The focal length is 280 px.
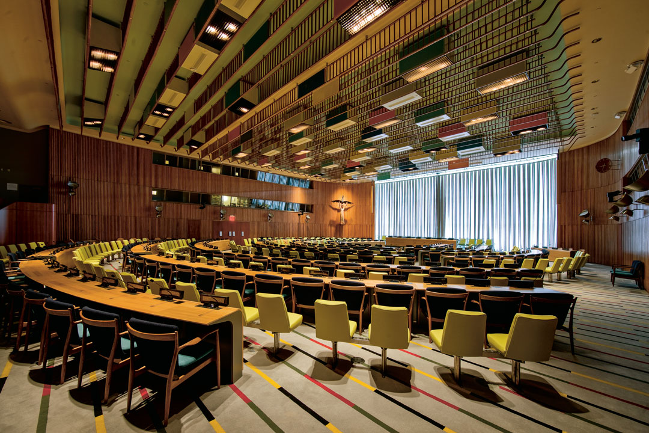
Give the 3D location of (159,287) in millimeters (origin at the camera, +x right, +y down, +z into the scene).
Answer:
(-2608, 1117, 4398)

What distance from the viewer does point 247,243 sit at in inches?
653

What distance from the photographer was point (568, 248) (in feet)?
47.3

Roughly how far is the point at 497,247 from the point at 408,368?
1844 cm

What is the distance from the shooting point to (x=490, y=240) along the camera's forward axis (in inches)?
699

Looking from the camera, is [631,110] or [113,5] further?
[631,110]

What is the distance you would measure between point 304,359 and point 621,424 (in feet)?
10.1

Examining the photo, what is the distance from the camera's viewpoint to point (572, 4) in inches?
201

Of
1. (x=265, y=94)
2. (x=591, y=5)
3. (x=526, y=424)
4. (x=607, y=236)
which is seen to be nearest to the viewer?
(x=526, y=424)

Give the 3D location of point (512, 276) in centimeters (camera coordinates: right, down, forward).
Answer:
(404, 128, 596)

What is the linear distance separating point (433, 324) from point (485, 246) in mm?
16833

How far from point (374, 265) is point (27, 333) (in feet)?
19.2

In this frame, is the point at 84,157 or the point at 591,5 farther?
the point at 84,157

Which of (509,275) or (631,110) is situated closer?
(509,275)

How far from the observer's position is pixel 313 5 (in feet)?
18.7

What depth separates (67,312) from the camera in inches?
107

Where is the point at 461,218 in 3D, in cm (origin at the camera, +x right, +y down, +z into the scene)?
(1014, 11, 2055)

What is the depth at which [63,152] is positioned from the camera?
13203 mm

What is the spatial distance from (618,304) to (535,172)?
12.8 metres

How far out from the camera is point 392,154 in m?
16.1

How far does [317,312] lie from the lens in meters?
3.38

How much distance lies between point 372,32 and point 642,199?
27.1 feet

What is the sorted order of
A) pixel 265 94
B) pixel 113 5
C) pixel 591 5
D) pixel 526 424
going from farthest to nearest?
pixel 265 94 → pixel 113 5 → pixel 591 5 → pixel 526 424
